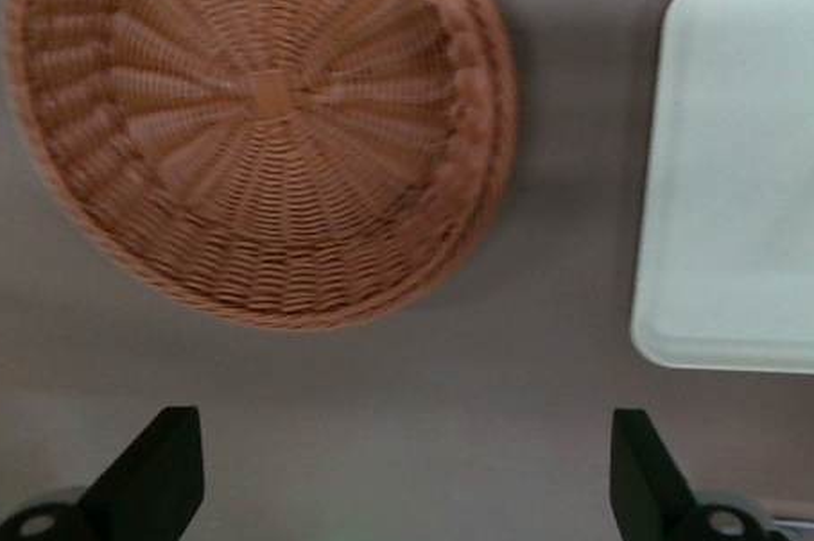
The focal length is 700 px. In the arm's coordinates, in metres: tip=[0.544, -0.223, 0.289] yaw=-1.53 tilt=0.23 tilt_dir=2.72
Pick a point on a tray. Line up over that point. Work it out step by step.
Tray: at (744, 239)
Going straight down, the gripper lands at: (484, 130)
Error right in the image ≈ 0.166 m
Error up in the image ≈ -0.086 m
Image right, in the arm's axes = (cos(yaw), sin(yaw)) = (cos(-1.53), sin(-1.53)) = (0.041, -0.999)
Image up, in the arm's axes = (-sin(yaw), cos(yaw)) = (0.999, 0.041)
Move = error right * image right + error up * image up = 0.166 * (0.041, -0.999) + (-0.086) * (0.999, 0.041) = (-0.079, -0.169) m
New position = tip + move = (0.544, -0.223) + (-0.079, -0.169) = (0.465, -0.392) m
Distance to move = sqrt((-0.079)^2 + (-0.169)^2) = 0.187 m
Lined up before the move (within 0.02 m)? 0.187 >= 0.02, so no
